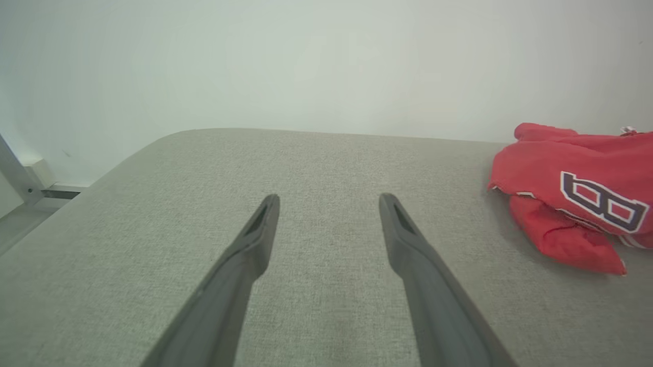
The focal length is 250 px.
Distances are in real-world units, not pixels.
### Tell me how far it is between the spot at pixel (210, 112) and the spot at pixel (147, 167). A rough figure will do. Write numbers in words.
three hundred eight millimetres

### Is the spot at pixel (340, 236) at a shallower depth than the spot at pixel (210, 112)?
yes

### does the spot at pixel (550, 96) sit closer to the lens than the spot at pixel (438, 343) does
no

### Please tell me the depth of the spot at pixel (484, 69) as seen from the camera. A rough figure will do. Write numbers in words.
five hundred thirty-nine millimetres

